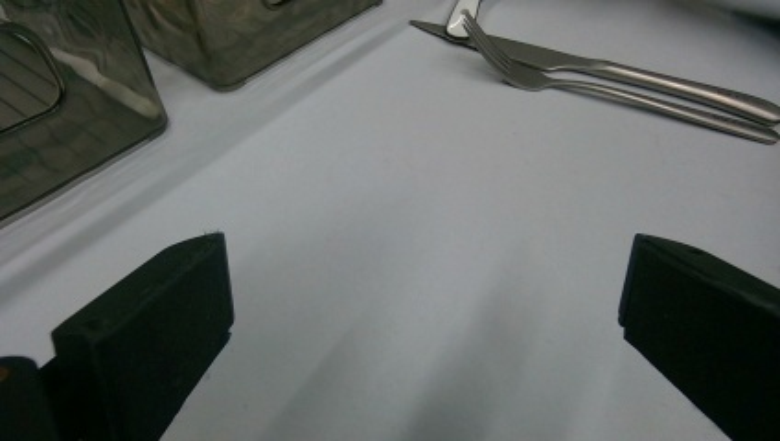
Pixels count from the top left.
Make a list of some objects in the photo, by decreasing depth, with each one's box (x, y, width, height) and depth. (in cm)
- silver fork: [462, 9, 318, 134]; 24.0 cm
- silver knife: [410, 20, 370, 107]; 23.1 cm
- transparent gray plastic bin: [125, 0, 256, 90]; 18.9 cm
- transparent gray plastic bin: [0, 0, 167, 224]; 14.6 cm

